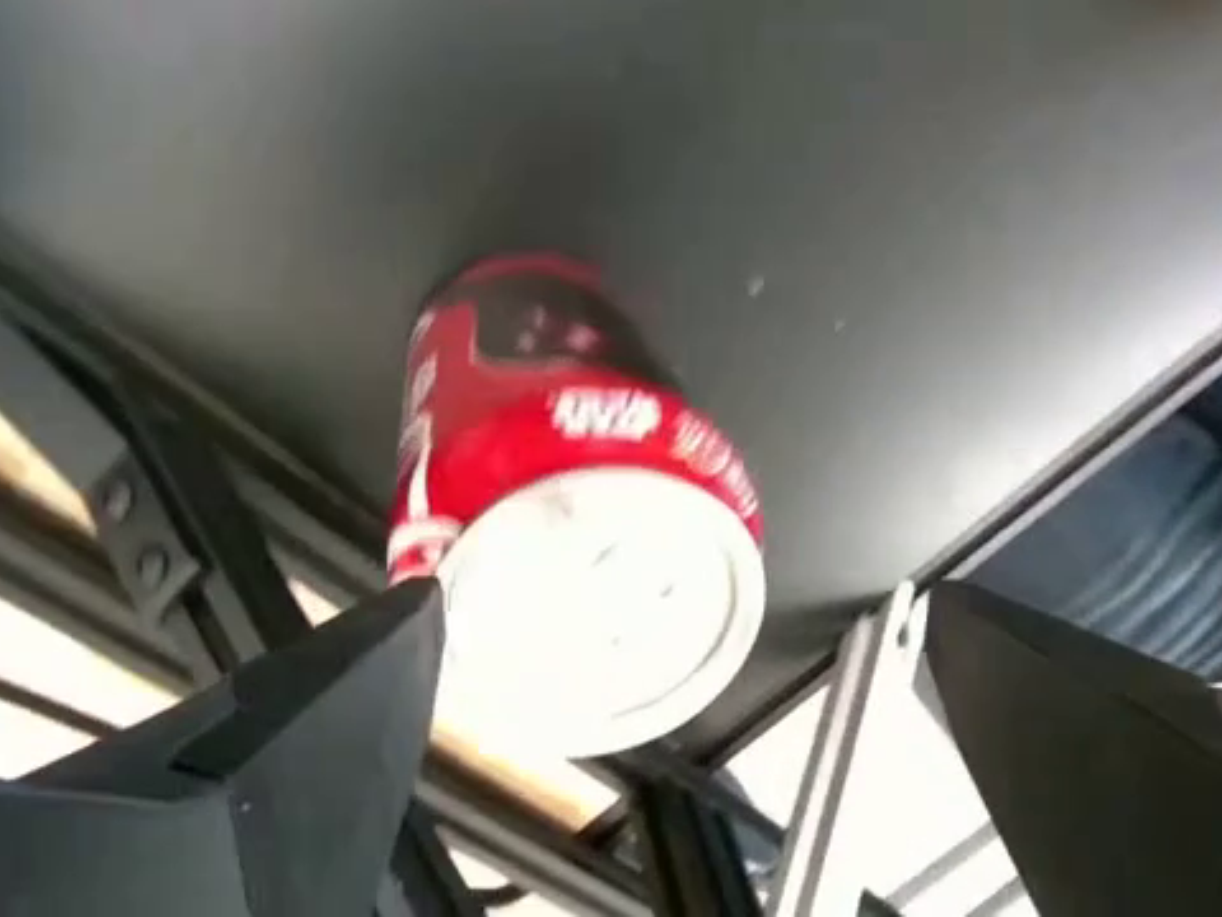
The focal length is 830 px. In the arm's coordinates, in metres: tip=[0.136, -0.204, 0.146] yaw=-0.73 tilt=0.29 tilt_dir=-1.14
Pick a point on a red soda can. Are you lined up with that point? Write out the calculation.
Red soda can: pixel (563, 497)
Going straight down, the gripper lands at: (631, 518)
Offset right in the image ≈ -0.011 m
Offset up in the image ≈ 0.005 m
Image right, in the arm's axes = (cos(yaw), sin(yaw)) = (cos(-0.73), sin(-0.73)) = (0.745, -0.667)
Image up, in the arm's axes = (-sin(yaw), cos(yaw)) = (0.667, 0.745)
Move = offset right × image right + offset up × image up = -0.011 × (0.745, -0.667) + 0.005 × (0.667, 0.745) = (-0.005, 0.011) m
New position = tip + move = (0.136, -0.204) + (-0.005, 0.011) = (0.131, -0.193) m
Distance to move = √((-0.005)² + 0.011²) = 0.012 m
Lined up (within 0.02 m)? 0.012 < 0.02, so yes
